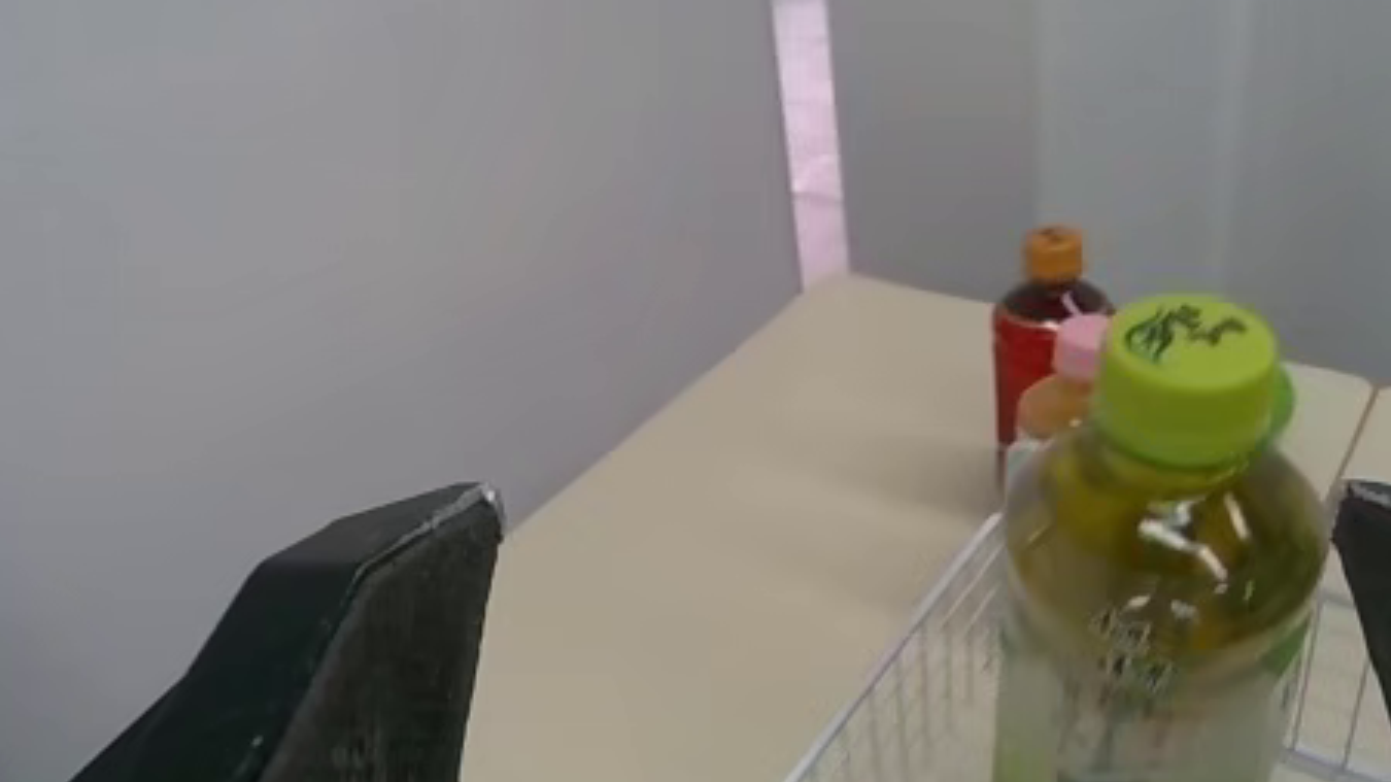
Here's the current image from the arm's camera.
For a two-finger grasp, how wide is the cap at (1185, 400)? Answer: Approx. 27 mm.
